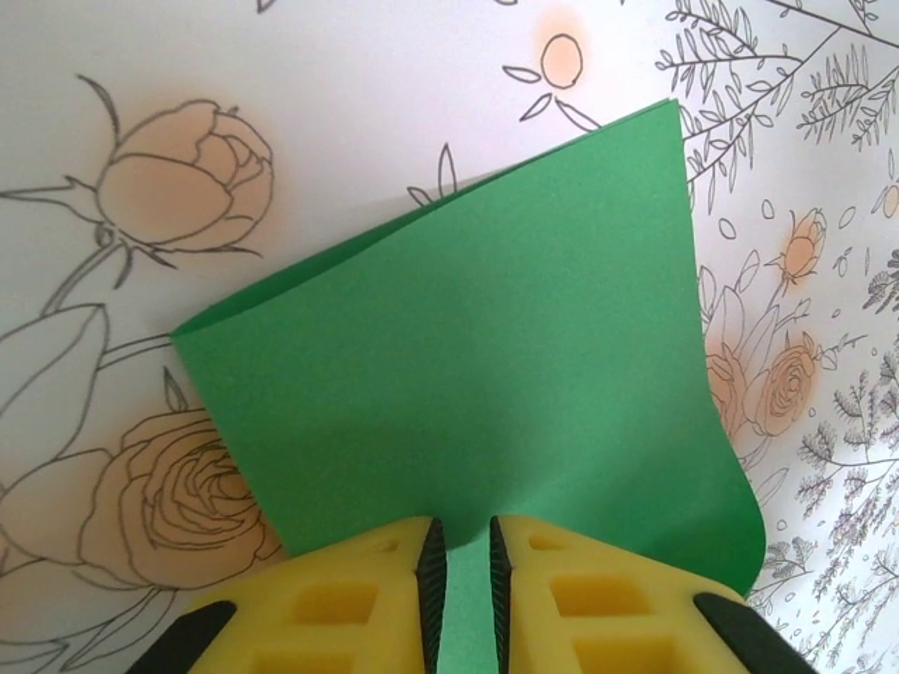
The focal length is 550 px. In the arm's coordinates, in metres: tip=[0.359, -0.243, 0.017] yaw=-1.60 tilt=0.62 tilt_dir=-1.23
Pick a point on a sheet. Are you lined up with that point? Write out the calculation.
Sheet: pixel (478, 353)
Spot straight below the gripper: (457, 531)
Offset right in the picture ≈ 0.004 m
Offset up in the picture ≈ 0.032 m
Picture right, in the arm's axes = (cos(yaw), sin(yaw)) = (cos(-1.60), sin(-1.60)) = (-0.029, -1.000)
Picture up, in the arm's axes = (-sin(yaw), cos(yaw)) = (1.000, -0.029)
Move = offset right × picture right + offset up × picture up = 0.004 × (-0.029, -1.000) + 0.032 × (1.000, -0.029) = (0.032, -0.005) m
Target = tip + move = (0.359, -0.243) + (0.032, -0.005) = (0.391, -0.248) m
Distance to move = √(0.032² + (-0.005)²) = 0.032 m
Lined up (within 0.02 m)? 0.032 ≥ 0.02, so no
